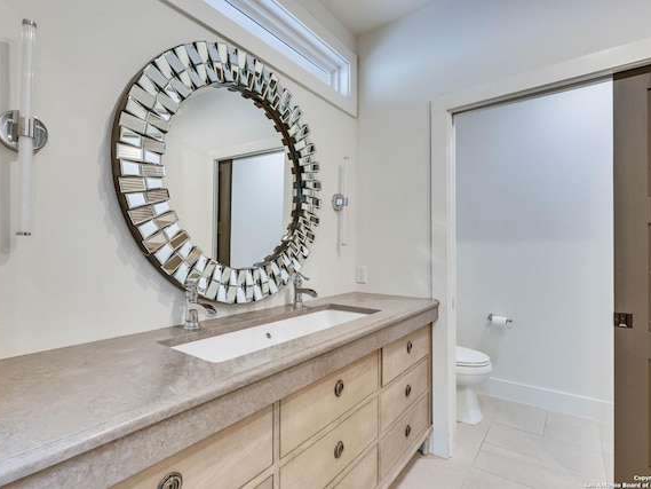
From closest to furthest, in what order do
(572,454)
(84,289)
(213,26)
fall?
1. (84,289)
2. (213,26)
3. (572,454)

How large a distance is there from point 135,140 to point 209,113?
0.38 meters

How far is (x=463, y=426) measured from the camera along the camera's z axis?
2.33m

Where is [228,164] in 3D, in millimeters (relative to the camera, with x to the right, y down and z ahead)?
(-430, -354, 1533)

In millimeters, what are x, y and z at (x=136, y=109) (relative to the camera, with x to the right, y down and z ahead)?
(-635, -454, 1159)

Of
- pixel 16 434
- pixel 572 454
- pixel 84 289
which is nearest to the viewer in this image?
pixel 16 434

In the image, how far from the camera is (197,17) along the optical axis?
1.37 meters

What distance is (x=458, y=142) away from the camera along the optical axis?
2980 millimetres

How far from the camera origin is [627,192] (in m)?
1.58

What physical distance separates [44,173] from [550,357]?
10.2ft

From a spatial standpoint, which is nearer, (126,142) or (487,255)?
(126,142)

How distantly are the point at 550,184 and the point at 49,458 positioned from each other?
3.00 metres

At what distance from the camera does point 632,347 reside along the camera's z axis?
62.5 inches

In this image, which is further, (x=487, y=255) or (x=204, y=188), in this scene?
(x=487, y=255)

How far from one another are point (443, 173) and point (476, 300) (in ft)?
4.44

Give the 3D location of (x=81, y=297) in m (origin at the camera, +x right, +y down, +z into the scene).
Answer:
(-0.75, 0.16, 1.06)

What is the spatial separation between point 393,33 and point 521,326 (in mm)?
2276

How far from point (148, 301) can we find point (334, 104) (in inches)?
61.4

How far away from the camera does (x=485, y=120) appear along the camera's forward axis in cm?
285

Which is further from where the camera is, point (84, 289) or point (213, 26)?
point (213, 26)

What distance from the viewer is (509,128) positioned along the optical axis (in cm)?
276

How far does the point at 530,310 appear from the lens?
2.67 meters

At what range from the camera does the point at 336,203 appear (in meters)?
2.15
